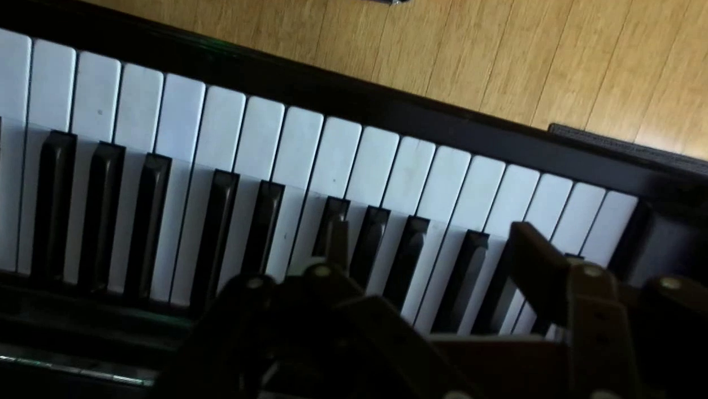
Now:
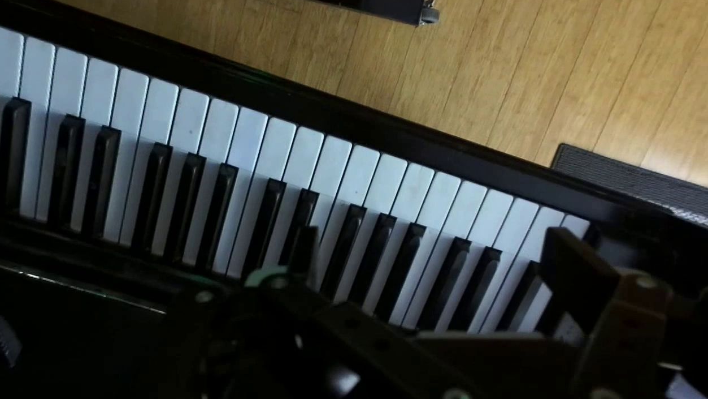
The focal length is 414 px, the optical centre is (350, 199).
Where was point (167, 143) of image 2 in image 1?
[68, 130]
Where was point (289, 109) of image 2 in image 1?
[235, 76]
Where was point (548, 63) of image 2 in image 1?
[532, 39]
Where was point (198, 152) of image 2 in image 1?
[113, 140]
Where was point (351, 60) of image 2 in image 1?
[322, 47]
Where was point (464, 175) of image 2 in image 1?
[474, 149]
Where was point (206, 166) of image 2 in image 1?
[126, 159]
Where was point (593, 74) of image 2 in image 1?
[579, 48]
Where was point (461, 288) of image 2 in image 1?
[478, 296]
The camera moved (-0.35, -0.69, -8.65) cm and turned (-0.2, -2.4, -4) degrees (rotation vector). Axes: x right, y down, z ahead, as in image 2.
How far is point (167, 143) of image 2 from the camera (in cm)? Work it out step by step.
Match in image 1: (68, 130)
Lens distortion: small
Corrected for the turn = (68, 130) rotated by (0.2, 2.4, 4) degrees = (98, 112)
Shift in x = 98 - 167 = -69 px
Pixels from centre = 98 - 350 = -252 px
Depth = (focal length · move right - pixels from centre · move ahead) / shift = (414 · (-0.35) - (-252) · (-8.65)) / (-69) = (-144.9 - 2179.8) / (-69) = -2324.7 / (-69) = 33.7 cm
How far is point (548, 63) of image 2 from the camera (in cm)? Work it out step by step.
Match in image 1: (532, 39)
Lens distortion: small
Corrected for the turn = (532, 39) rotated by (0.2, 2.4, 4) degrees = (564, 48)
Shift in x = 564 - 548 = 16 px
Pixels from centre = 564 - 350 = 214 px
Depth = (focal length · move right - pixels from centre · move ahead) / shift = (414 · (-0.35) - 214 · (-8.65)) / 16 = (-144.9 - (-1851.1)) / 16 = 1706.2 / 16 = 106.6 cm
